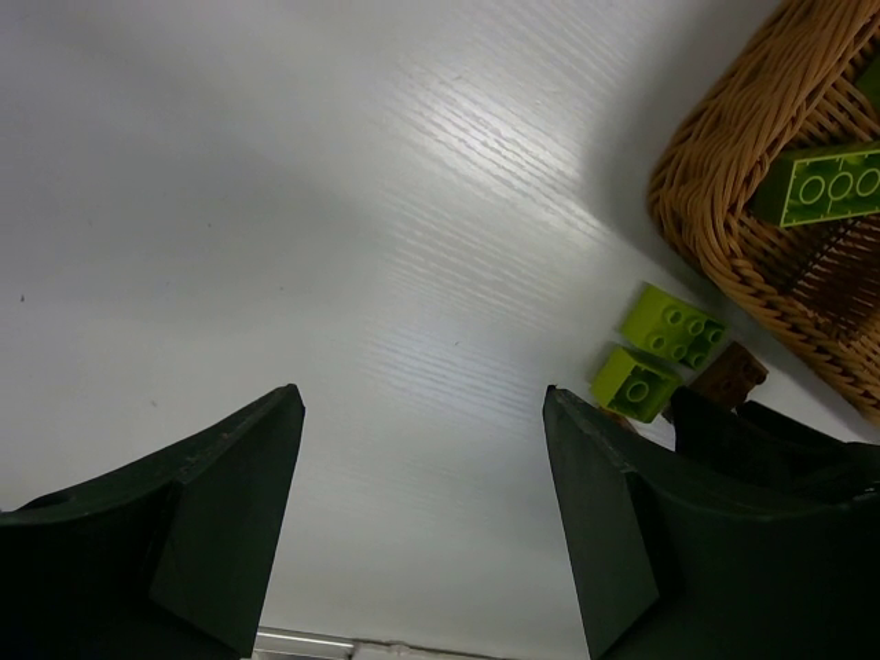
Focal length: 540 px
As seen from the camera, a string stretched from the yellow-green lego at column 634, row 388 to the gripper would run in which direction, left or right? left
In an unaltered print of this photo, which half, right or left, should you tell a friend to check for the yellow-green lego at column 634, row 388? right
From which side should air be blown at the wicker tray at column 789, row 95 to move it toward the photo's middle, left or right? right
